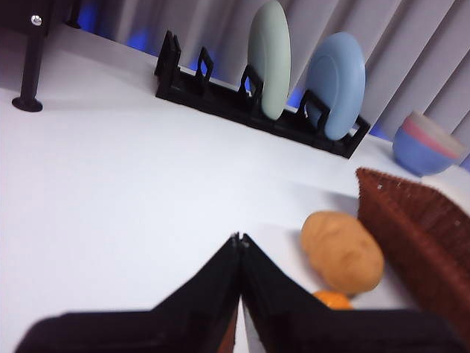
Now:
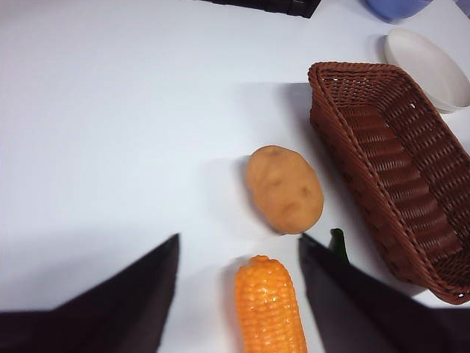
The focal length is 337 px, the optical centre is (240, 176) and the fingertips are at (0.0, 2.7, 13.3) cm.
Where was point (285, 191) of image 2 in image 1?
[345, 238]
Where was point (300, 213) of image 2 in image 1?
[360, 262]
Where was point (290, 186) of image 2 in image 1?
[349, 236]
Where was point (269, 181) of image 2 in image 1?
[327, 231]
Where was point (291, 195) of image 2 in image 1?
[351, 243]
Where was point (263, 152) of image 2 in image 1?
[320, 212]
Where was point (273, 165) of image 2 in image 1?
[330, 218]
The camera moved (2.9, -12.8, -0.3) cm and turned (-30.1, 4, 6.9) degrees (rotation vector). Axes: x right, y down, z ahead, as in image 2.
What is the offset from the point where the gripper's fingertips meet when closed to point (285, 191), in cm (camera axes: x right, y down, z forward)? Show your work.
Match in image 1: (345, 238)
Lens distortion: small
With the camera's turn undone = (345, 238) rotated by (30.1, -4, -6.9) degrees = (320, 44)
Disparity in y = 44 − 191 = -147 px
Pixels from centre = 44 − 176 = -132 px
Depth = (focal length × move down − pixels from centre × move ahead) / disparity = (337 × (-12.8) − (-132) × (-0.3)) / (-147) = (-4313.6 − 39.6) / (-147) = -4353.2 / (-147) = 29.6 cm
Right of the camera = (x − centre x) × depth / focal length = (285 − 240) × 29.6 / 337 = 4.0 cm
Down from the camera = (y − centre y) × depth / focal length = (191 − 176) × 29.6 / 337 = 1.3 cm
From the fingertips = (right, down, depth) − fingertips = (4.0, 1.3, 29.6) − (0.0, 2.7, 13.3) = (4.0, -1.4, 16.3) cm
Between the fingers? no
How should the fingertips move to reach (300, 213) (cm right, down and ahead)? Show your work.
Match in image 1: (360, 262)
Lens distortion: small
With the camera's turn undone = (360, 262) rotated by (30.1, -4, -6.9) degrees = (334, 67)
Disparity in y = 67 − 213 = -146 px
Pixels from centre = 67 − 176 = -109 px
Depth = (focal length × move down − pixels from centre × move ahead) / disparity = (337 × (-12.8) − (-109) × (-0.3)) / (-146) = (-4313.6 − 32.7) / (-146) = -4346.3 / (-146) = 29.8 cm
Right of the camera = (x − centre x) × depth / focal length = (300 − 240) × 29.8 / 337 = 5.3 cm
Down from the camera = (y − centre y) × depth / focal length = (213 − 176) × 29.8 / 337 = 3.3 cm
From the fingertips = (right, down, depth) − fingertips = (5.3, 3.3, 29.8) − (0.0, 2.7, 13.3) = (5.3, 0.6, 16.5) cm
Between the fingers? no
